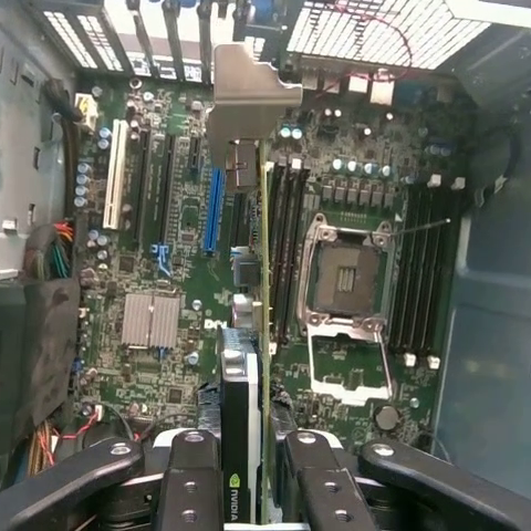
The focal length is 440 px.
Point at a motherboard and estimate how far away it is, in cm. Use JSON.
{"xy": [145, 243], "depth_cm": 35.9}
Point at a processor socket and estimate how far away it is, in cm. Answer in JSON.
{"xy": [350, 278], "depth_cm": 36.4}
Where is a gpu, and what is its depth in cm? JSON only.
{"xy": [239, 382], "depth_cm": 12.8}
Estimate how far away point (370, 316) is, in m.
0.365
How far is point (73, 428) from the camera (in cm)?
36.2
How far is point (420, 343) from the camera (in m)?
0.366
